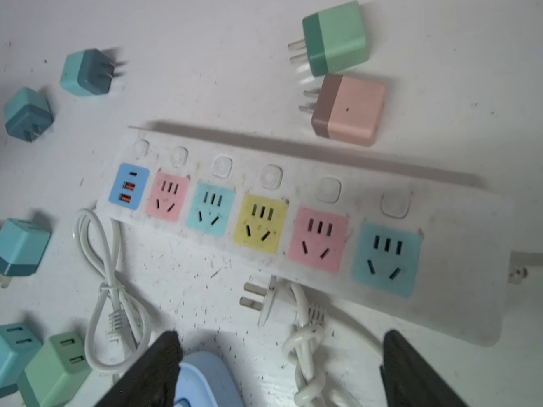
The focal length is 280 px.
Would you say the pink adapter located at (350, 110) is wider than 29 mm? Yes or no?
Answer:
Yes
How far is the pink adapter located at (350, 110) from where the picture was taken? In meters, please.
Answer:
Approx. 0.195 m
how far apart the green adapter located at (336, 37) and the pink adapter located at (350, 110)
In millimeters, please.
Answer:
Approx. 56 mm
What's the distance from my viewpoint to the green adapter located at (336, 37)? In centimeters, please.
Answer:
Approx. 20.7 cm
